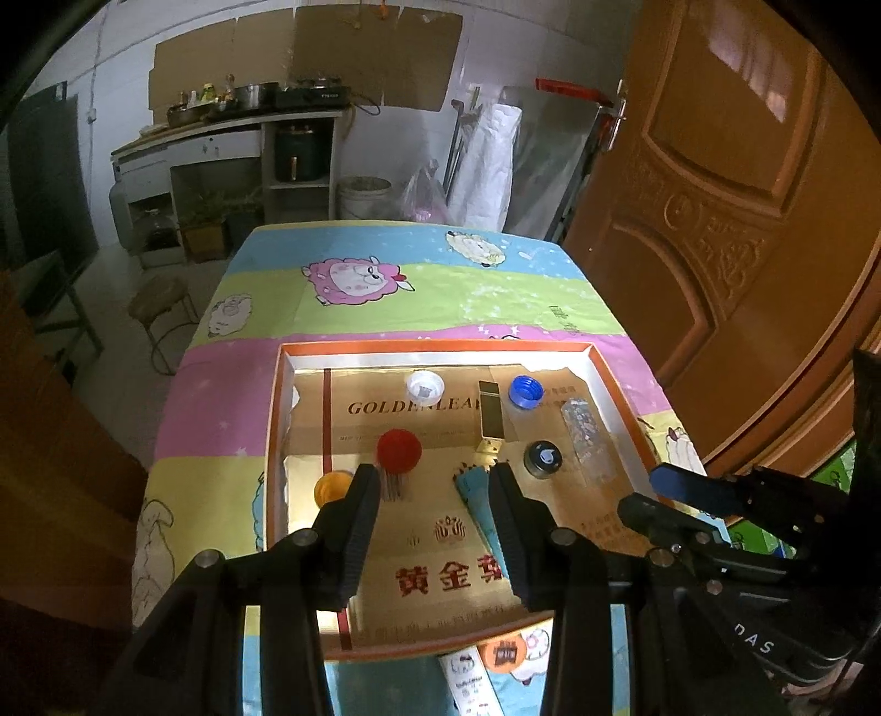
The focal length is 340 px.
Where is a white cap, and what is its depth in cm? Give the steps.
Location: (425, 384)
Edge pixels: (406, 388), (444, 388)
Span in pixels = 444 - 406 = 38 px
Physical span ~ 3.1 cm
Distance = focal length * physical span / span in pixels = 340 * 3.1 / 38 = 27.7 cm
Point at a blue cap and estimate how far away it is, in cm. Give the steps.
Location: (526, 391)
Edge pixels: (510, 385), (541, 401)
Span in pixels = sqrt((541 - 510)**2 + (401 - 385)**2) = 35 px
Physical span ~ 3.1 cm
Distance = focal length * physical span / span in pixels = 340 * 3.1 / 35 = 30.1 cm
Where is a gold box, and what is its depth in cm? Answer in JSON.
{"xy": [490, 410], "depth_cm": 25.9}
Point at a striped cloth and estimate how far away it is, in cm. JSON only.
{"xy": [441, 286], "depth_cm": 39.4}
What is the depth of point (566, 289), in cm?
45.8
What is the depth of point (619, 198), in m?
0.727
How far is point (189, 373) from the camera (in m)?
0.252
